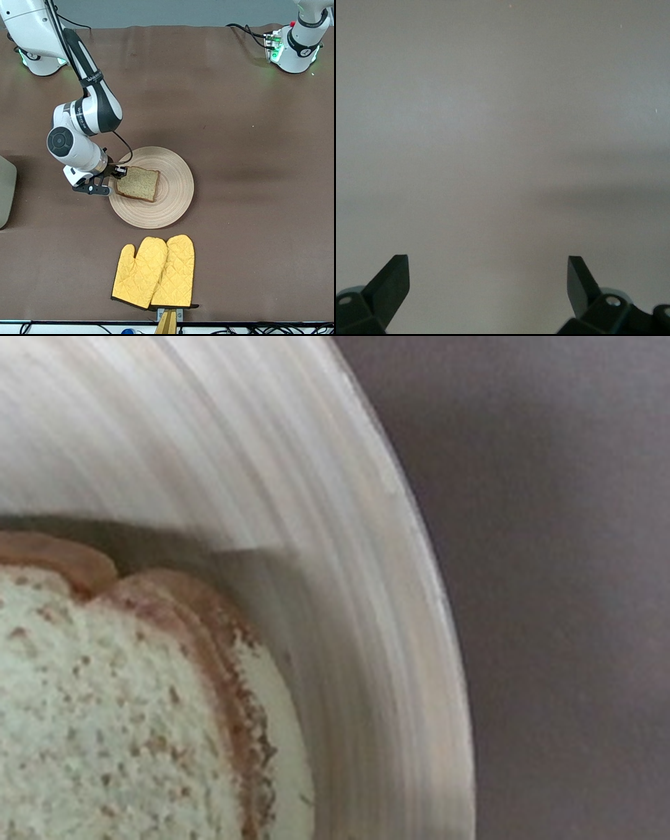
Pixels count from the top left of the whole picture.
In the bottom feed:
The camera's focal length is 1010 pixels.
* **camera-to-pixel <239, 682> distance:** 15.9 cm.
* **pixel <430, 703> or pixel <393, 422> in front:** Pixel <430, 703>.
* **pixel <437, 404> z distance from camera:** 18.7 cm.
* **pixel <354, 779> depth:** 17.1 cm.
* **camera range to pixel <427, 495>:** 19.1 cm.
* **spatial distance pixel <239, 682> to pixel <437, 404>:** 6.6 cm.
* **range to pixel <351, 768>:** 17.0 cm.
